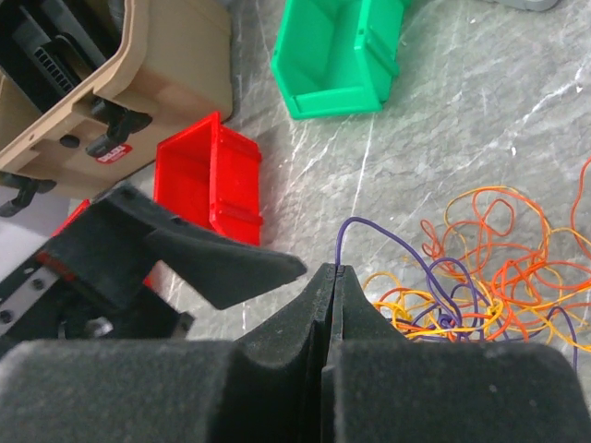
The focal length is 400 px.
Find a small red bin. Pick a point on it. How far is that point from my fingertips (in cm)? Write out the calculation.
Where the fingertips would meet: at (336, 270), depth: about 14.9 cm
Small red bin: at (218, 179), depth: about 45.4 cm
Forward = object depth - fingertip depth = 45.4 - 14.9 = 30.5 cm
Right of the fingertips: about -14.6 cm
Down from the fingertips: about -6.4 cm
Distance = sqrt(forward^2 + right^2 + down^2) = sqrt(30.5^2 + (-14.6)^2 + (-6.4)^2) = 34.4 cm
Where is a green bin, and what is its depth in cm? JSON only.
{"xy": [334, 68], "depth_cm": 49.4}
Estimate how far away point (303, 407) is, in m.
0.055
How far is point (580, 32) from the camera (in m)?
0.347
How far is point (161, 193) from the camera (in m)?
0.510
